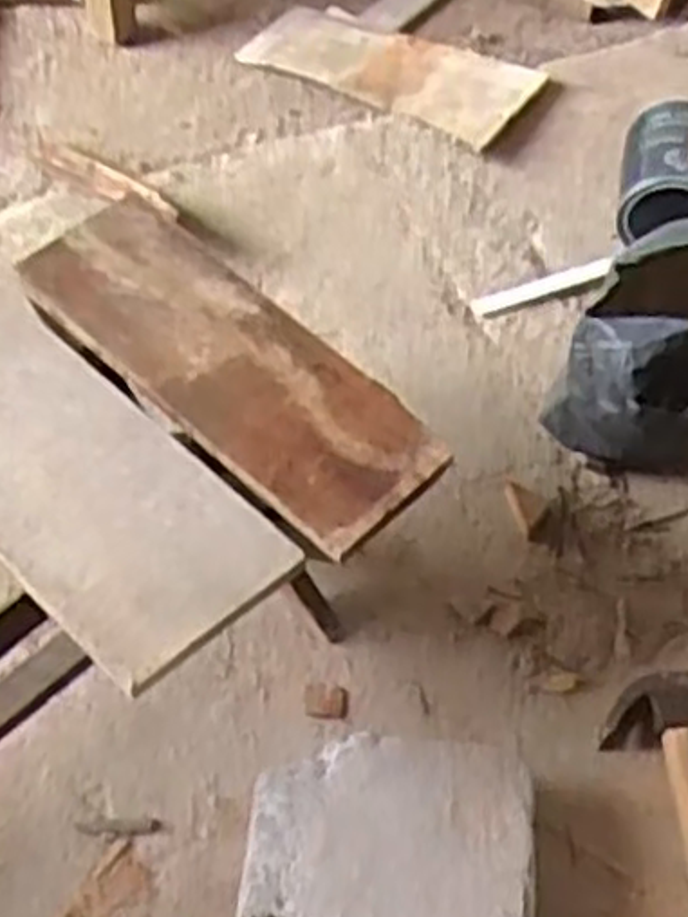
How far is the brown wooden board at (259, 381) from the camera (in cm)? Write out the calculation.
Edges: (70, 231), (398, 514)
True size ≈ 31.9 cm
Size in the image = √((398 - 70)² + (514 - 231)²) = 433 px
Focal length ≈ 1220 px
Depth = focal length × true size / size in the image = 1220 × 31.9 / 433 = 89.9 cm
